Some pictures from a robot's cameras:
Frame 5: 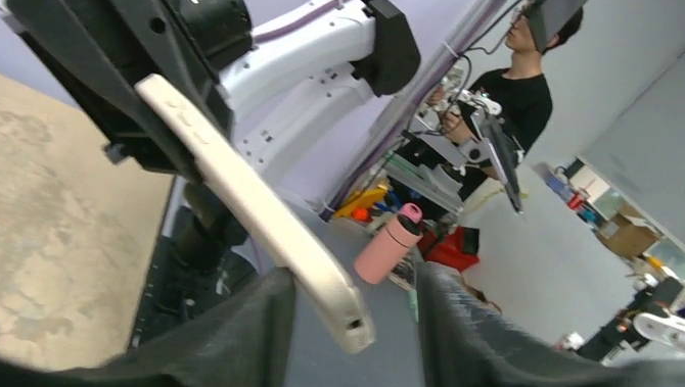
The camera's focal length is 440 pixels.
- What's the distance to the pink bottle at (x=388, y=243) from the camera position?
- ~80.5 cm
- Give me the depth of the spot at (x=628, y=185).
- ~275.5 cm
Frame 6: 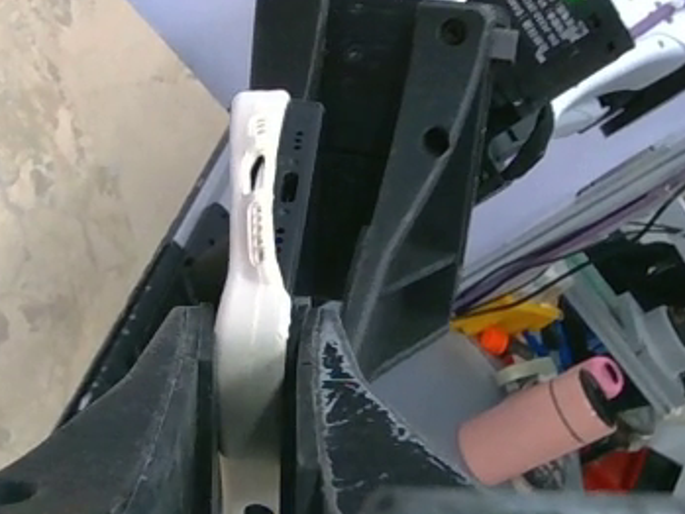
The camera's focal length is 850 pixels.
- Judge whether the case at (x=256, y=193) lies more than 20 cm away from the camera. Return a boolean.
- false
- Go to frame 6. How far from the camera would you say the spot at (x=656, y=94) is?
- ~56.9 cm
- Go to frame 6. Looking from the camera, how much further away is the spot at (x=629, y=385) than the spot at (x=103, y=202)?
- ~92.4 cm
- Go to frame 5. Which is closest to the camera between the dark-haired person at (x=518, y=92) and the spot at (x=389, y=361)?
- the spot at (x=389, y=361)
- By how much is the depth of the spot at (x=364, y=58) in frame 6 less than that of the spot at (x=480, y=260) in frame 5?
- 289.1 cm
